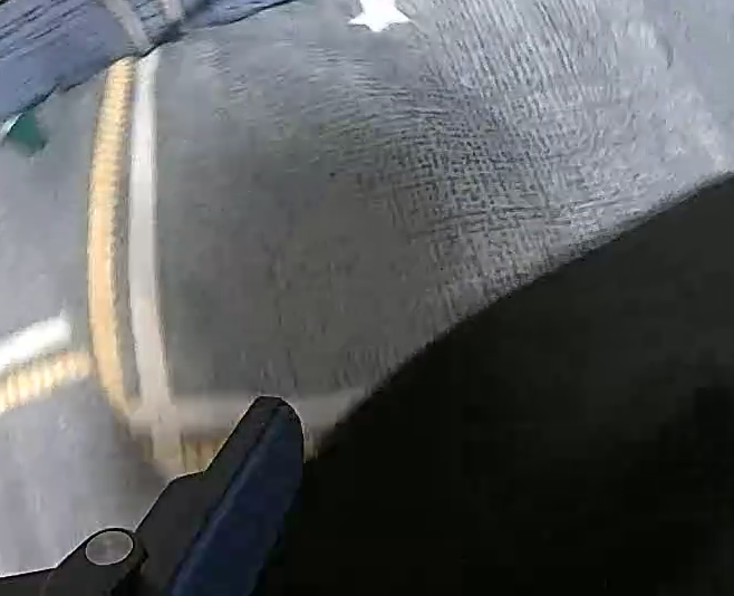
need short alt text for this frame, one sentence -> A blurry wrist-camera view of a grey textured surface with pale orange and white stripes and a dark gripper finger in front.
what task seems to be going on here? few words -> Unclear, maybe handling fabric
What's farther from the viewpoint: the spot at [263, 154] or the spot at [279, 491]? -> The spot at [263, 154].
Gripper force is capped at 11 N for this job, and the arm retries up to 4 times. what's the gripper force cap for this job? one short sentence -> The gripper force is capped at 11 N.
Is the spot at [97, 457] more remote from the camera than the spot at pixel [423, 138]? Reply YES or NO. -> NO.
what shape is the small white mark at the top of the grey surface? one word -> Star
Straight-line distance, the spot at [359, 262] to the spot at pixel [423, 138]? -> 0.04 m.
